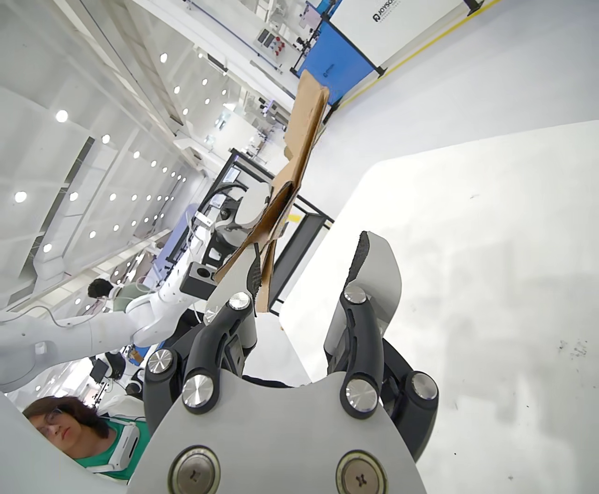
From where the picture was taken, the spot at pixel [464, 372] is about 0.26 m away.
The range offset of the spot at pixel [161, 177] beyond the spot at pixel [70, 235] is 1.40 m.
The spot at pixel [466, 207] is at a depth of 0.36 m.
